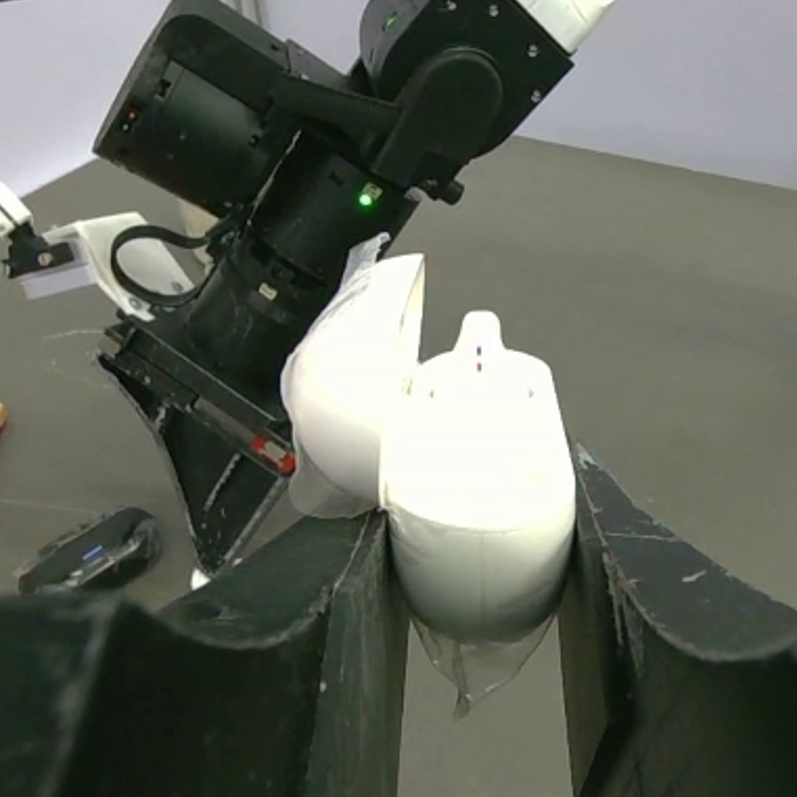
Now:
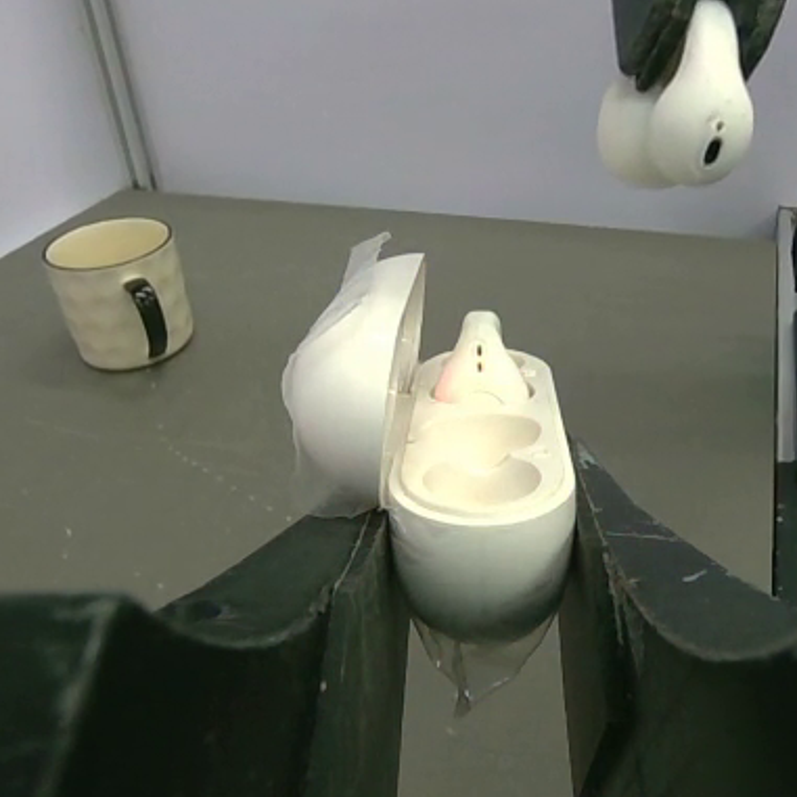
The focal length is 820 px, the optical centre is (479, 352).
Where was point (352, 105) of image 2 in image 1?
hidden
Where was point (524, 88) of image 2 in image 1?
[649, 20]
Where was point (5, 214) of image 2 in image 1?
hidden
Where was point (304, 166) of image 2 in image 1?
hidden
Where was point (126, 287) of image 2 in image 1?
hidden
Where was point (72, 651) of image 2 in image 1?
on the gripper
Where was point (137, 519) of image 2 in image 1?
hidden
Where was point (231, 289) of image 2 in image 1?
hidden
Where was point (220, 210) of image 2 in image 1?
hidden
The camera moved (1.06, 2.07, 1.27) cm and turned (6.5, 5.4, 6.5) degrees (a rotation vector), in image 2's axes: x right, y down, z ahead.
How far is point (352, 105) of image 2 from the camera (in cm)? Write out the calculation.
Same point in image 1: hidden, so can't triangulate
Depth: about 85.9 cm
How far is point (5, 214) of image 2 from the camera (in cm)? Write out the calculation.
Same point in image 1: hidden, so can't triangulate
Depth: about 81.4 cm
